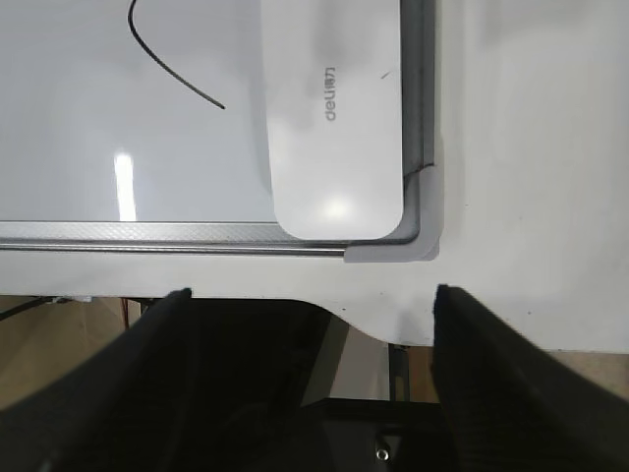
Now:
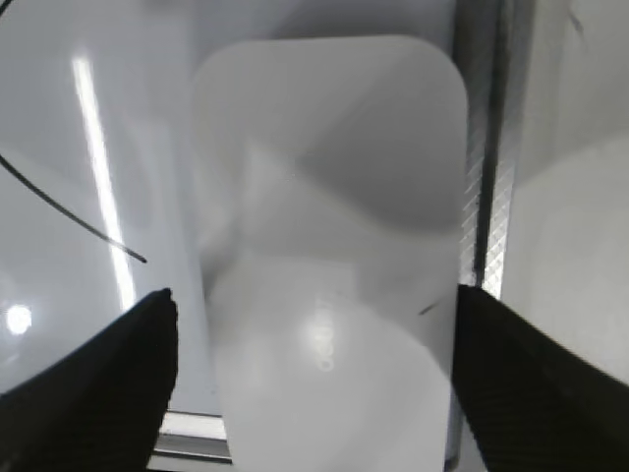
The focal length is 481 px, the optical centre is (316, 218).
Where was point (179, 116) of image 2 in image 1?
[251, 10]
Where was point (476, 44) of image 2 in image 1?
out of view
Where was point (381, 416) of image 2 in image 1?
[362, 155]
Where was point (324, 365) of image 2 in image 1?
[329, 118]
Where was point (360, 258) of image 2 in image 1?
[349, 47]
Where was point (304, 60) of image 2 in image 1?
out of view
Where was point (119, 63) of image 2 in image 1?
out of view
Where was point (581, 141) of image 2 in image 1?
[477, 20]
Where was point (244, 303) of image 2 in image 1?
[286, 81]
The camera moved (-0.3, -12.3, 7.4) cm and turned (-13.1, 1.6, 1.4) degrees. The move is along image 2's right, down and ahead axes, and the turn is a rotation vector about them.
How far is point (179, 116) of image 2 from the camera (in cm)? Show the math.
Same point in image 1: (251, 10)
Lens distortion: small
Corrected for the turn = (251, 10) rotated by (13.1, -1.6, -1.4) degrees = (220, -137)
Shift in y = -137 - 116 = -253 px
Pixels from centre = -137 - 218 = -355 px
Depth = (focal length · move down - pixels from centre · move ahead) / shift = (481 · (-12.3) - (-355) · 7.4) / (-253) = (-5916.3 - (-2627)) / (-253) = -3289.3 / (-253) = 13.0 cm
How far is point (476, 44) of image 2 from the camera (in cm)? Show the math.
Same point in image 1: out of view, so can't triangulate
Depth by eye ≈ 11.6 cm
